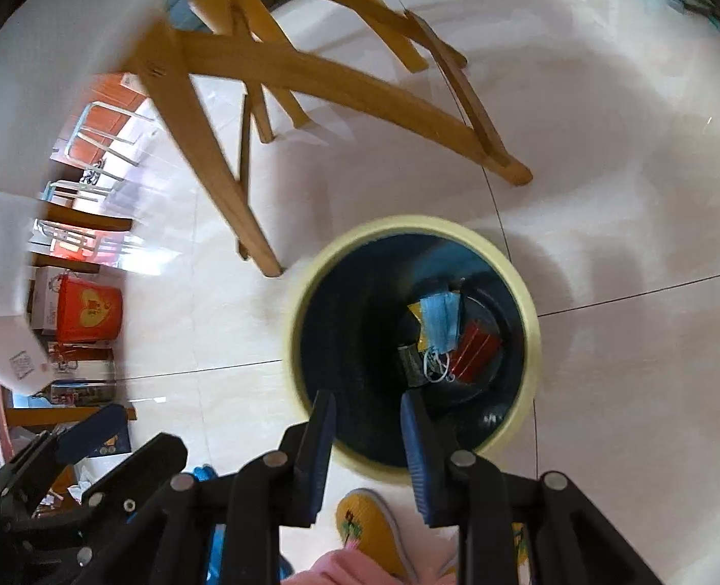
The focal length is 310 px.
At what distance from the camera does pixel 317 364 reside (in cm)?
31.2

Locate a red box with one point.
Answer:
[88,311]

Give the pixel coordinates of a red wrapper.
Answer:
(477,352)

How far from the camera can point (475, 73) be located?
48.1cm

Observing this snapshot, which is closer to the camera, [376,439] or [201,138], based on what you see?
[201,138]

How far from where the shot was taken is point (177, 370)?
0.765 metres

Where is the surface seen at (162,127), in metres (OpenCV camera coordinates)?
(-0.969, -0.836, 1.155)

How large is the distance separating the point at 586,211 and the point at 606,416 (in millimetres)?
309

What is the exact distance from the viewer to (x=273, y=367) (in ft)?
1.968

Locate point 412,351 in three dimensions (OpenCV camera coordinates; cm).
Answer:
(7.3, 8.1, 42.1)

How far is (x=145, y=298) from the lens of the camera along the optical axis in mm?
916

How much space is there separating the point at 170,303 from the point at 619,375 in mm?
1073

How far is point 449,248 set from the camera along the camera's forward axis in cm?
28.1

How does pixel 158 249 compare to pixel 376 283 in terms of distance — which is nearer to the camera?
pixel 376 283

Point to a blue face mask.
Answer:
[438,324]

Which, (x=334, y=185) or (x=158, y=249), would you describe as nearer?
(x=334, y=185)

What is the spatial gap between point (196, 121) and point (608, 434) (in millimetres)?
626

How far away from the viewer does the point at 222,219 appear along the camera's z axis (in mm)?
741

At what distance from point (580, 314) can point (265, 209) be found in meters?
0.642

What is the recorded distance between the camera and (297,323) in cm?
28.6
